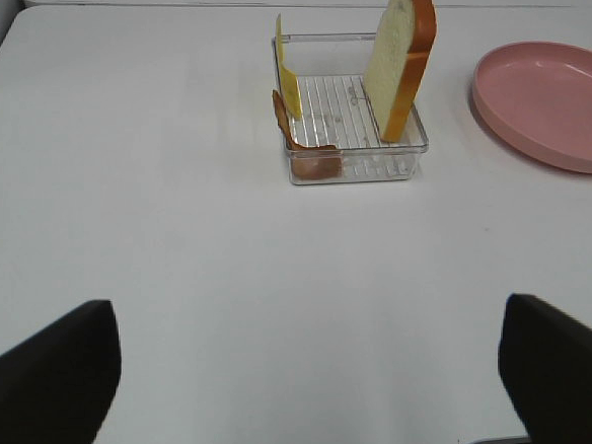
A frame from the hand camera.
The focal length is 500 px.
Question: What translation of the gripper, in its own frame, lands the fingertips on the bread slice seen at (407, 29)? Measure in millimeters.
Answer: right: 94 mm, then up: 56 mm, then forward: 380 mm

